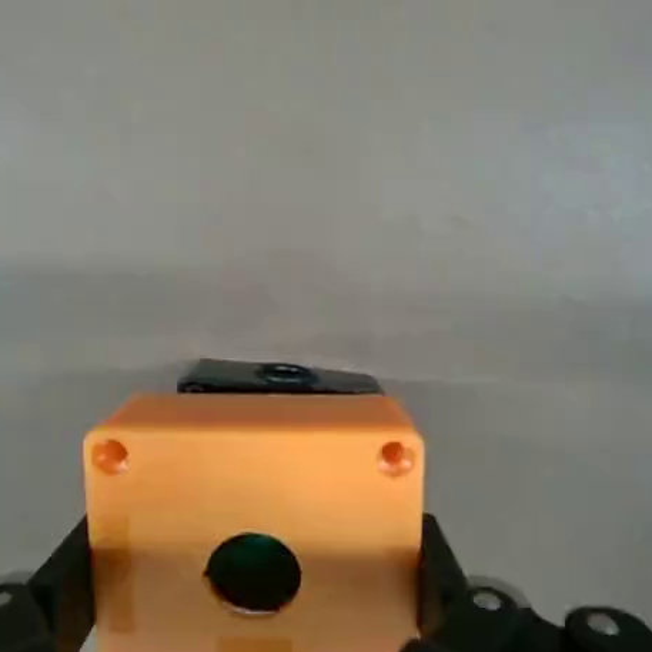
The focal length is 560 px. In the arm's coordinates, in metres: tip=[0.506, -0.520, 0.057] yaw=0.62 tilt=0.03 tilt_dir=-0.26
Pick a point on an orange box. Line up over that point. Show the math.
Orange box: pixel (253, 538)
Going straight down, the gripper lands at: (264, 526)
Gap right in the image: about -0.001 m
Gap up in the image: about 0.011 m (measured in the arm's xy plane; from this camera angle, the point appears below the landing spot)
Image right, in the arm's axes = (cos(yaw), sin(yaw)) = (cos(0.62), sin(0.62)) = (0.814, 0.581)
Image up, in the arm's axes = (-sin(yaw), cos(yaw)) = (-0.581, 0.814)
Move = gap right * image right + gap up * image up = -0.001 * (0.814, 0.581) + 0.011 * (-0.581, 0.814) = (-0.007, 0.008) m
New position = tip + move = (0.506, -0.520) + (-0.007, 0.008) = (0.499, -0.512) m
Length of the move = sqrt((-0.007)^2 + 0.008^2) = 0.011 m
Lined up before the move (within 0.02 m)? 0.011 < 0.02, so yes
